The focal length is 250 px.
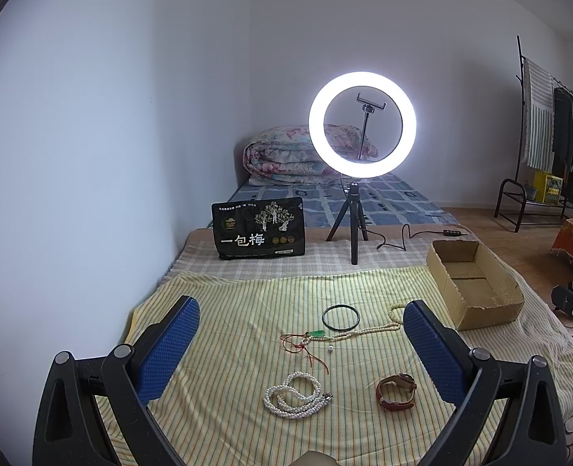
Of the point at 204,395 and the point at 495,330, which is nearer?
the point at 204,395

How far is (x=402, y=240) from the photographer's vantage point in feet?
2.293

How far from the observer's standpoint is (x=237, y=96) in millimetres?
1257

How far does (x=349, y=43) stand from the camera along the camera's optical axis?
1.354 meters

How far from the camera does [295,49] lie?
140.1 centimetres

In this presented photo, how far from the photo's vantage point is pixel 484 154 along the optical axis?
5.249 ft

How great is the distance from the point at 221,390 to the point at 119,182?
41.7 centimetres

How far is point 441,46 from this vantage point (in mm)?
1244

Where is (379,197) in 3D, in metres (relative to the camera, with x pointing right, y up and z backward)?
(0.454, 0.175, -1.139)

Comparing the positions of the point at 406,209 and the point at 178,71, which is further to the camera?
the point at 406,209

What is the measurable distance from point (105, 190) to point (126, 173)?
77 millimetres

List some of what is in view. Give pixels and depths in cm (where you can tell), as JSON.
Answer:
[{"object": "brown leather bracelet", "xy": [396, 392]}, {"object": "green pendant", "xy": [317, 334], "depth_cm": 40.2}, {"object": "tripod", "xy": [356, 225], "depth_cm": 61.7}, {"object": "white pearl necklace", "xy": [296, 396]}, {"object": "yellow striped cloth", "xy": [226, 297], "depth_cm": 49.6}, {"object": "black printed bag", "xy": [260, 227], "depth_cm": 63.0}]

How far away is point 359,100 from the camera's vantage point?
0.486 metres

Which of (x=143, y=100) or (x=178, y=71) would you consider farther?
(x=178, y=71)

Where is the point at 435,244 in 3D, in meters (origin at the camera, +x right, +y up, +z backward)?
(0.379, -0.031, -0.550)

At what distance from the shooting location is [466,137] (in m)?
1.568

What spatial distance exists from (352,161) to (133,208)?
0.516m

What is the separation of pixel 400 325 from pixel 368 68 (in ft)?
5.732
